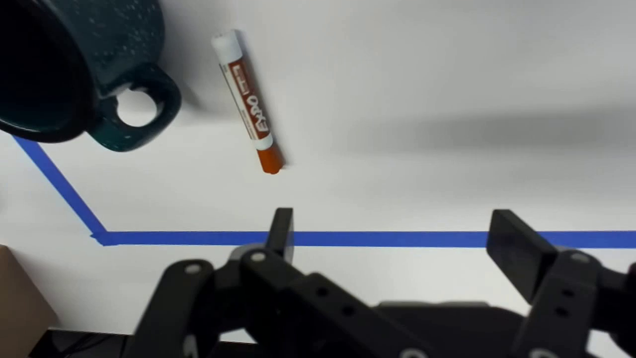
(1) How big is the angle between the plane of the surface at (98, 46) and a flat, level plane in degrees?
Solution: ~89 degrees
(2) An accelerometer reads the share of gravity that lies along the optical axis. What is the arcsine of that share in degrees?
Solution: ~48 degrees
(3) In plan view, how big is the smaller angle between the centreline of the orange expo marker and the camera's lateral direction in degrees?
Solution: ~75 degrees
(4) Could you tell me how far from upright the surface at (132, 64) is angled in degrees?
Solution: ~2 degrees
